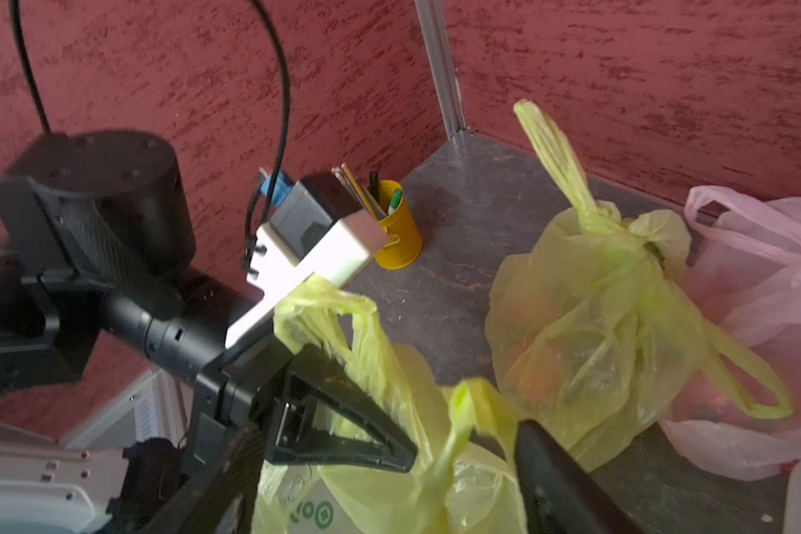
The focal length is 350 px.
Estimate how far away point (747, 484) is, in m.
0.321
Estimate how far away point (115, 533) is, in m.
0.356
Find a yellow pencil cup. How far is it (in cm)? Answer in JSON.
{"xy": [404, 248], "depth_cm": 59.6}
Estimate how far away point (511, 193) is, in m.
0.644
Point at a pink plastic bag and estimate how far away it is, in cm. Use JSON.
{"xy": [788, 279], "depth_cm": 27.7}
